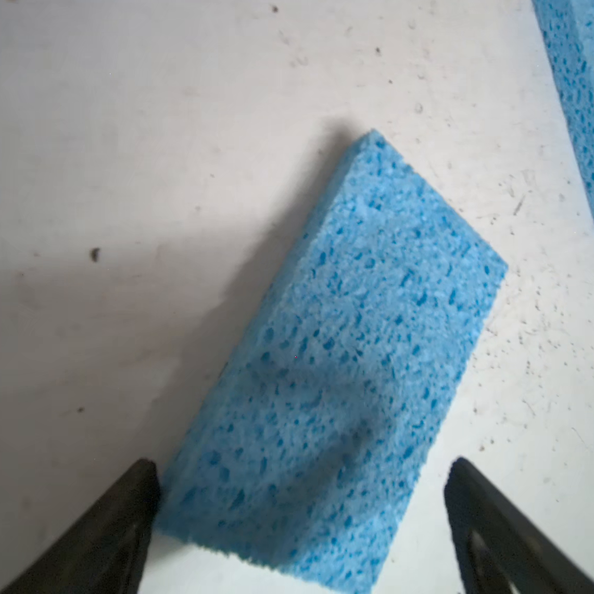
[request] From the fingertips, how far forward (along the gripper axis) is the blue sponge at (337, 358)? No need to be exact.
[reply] About 2cm
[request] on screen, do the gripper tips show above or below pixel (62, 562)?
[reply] Above
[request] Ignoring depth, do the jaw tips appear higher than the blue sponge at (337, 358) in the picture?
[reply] No
